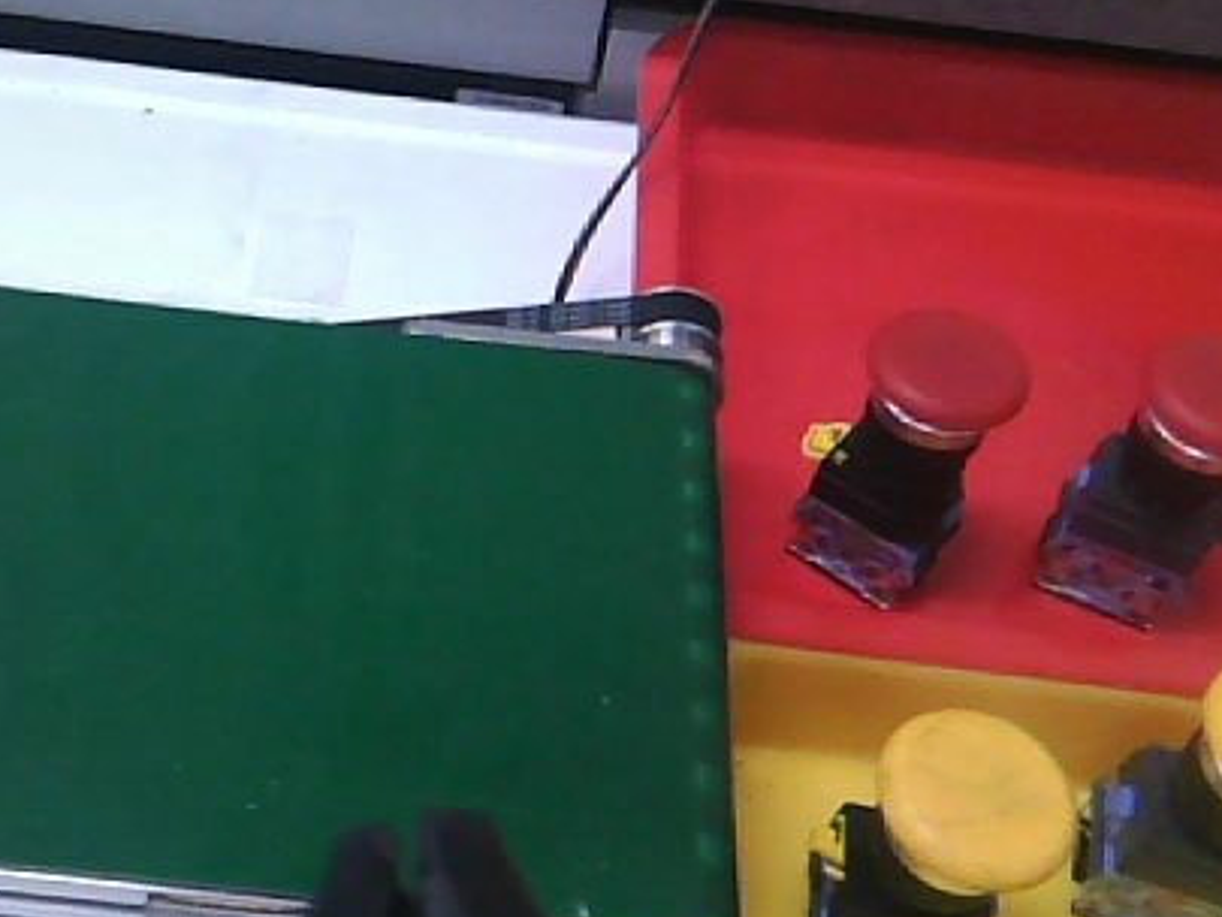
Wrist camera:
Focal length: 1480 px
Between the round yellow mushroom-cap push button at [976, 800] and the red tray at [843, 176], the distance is 292 millimetres.
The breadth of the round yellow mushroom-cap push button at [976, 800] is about 37 millimetres.
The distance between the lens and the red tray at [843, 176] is 517 millimetres.
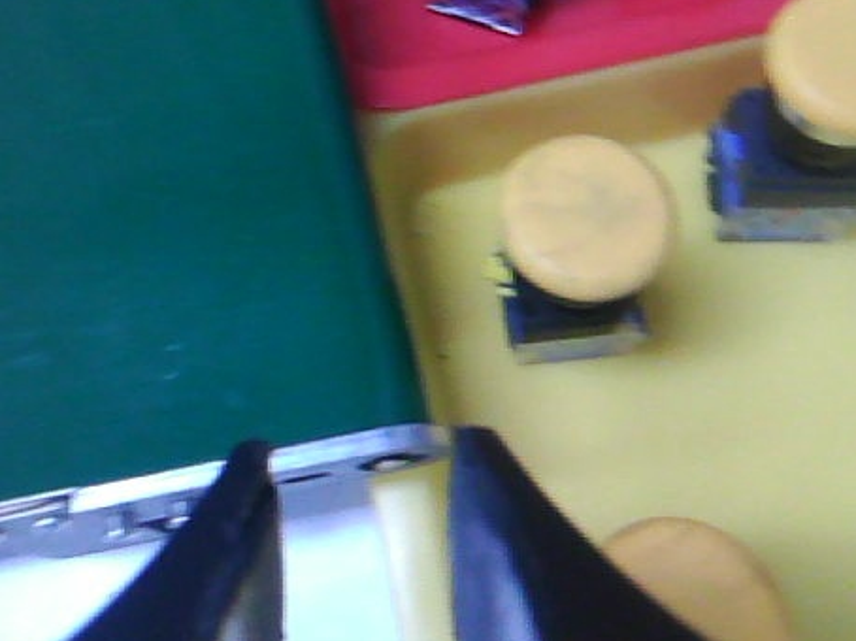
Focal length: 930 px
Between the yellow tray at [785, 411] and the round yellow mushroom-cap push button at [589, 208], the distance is 101 millimetres.
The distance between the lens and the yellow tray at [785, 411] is 255 millimetres.
